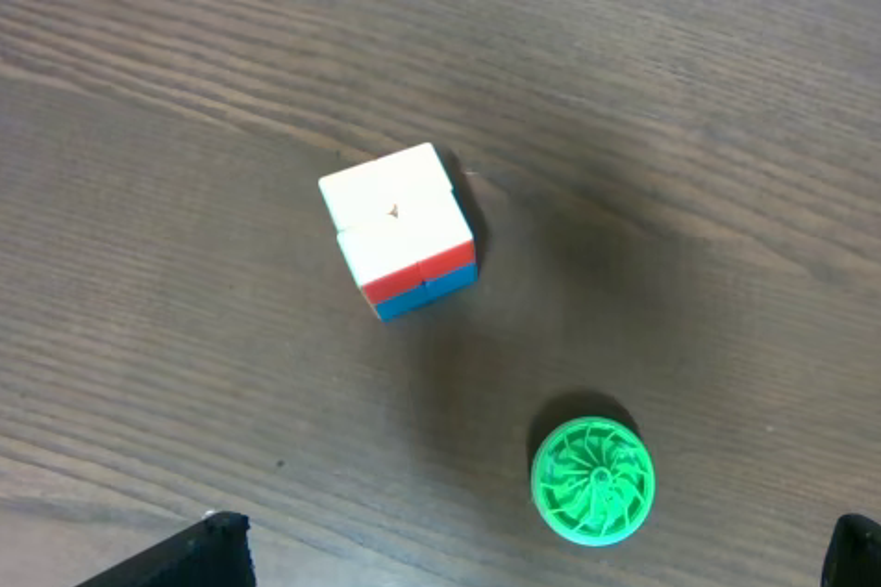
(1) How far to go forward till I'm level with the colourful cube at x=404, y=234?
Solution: 0.159m from the fingertips.
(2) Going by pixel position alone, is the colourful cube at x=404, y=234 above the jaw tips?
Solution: Yes.
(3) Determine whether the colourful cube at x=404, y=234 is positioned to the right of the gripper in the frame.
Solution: no
